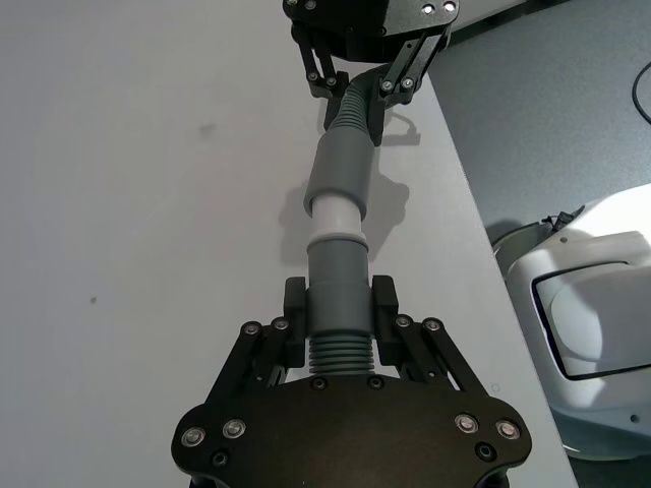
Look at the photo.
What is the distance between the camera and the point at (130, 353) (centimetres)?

28.3

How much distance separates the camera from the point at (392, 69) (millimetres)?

198

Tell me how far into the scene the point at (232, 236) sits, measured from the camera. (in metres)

0.296

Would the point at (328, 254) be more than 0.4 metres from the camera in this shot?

no

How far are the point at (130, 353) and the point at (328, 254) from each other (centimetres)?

19.5

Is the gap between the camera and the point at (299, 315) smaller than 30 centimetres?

yes

